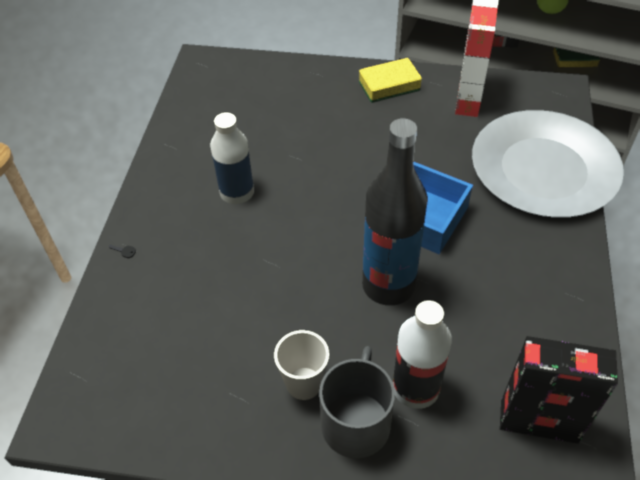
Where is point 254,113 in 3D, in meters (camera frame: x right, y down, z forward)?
(-0.114, -0.221, 1.262)

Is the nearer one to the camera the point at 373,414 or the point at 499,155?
the point at 373,414

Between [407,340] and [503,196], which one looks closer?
[407,340]

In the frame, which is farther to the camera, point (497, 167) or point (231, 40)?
point (231, 40)

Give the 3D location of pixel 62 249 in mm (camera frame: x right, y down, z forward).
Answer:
(-694, 26, 1948)

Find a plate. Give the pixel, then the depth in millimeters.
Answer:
[547,163], 1168 millimeters

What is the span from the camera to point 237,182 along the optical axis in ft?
3.60

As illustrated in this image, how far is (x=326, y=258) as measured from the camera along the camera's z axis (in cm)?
106.4

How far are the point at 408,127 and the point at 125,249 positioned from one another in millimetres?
498

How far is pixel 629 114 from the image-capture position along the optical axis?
200.7 centimetres

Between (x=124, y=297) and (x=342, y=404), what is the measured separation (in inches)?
13.80

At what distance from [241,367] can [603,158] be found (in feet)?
2.18

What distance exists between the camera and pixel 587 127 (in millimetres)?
1195

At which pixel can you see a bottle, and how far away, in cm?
[394, 222], 86.8 cm

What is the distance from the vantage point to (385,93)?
126.4 cm

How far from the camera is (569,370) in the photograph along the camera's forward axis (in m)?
0.77

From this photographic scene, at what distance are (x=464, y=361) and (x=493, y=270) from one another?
0.16 metres

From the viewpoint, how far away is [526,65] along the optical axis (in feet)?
6.33

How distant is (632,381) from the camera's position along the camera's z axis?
1.67 m
